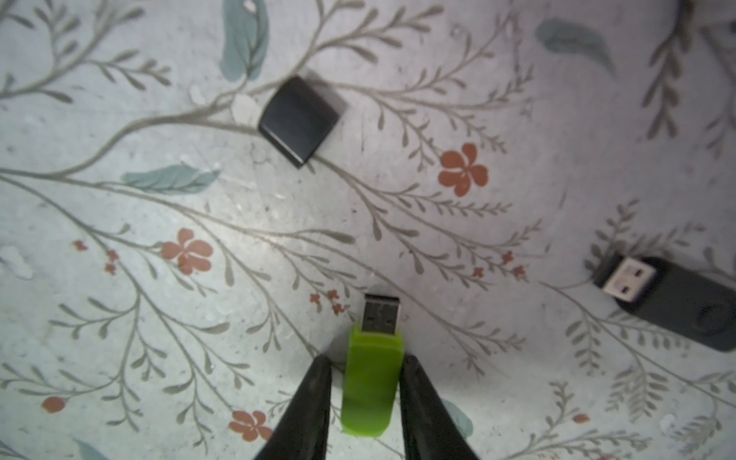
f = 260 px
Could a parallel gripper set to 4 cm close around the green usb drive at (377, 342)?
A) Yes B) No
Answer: A
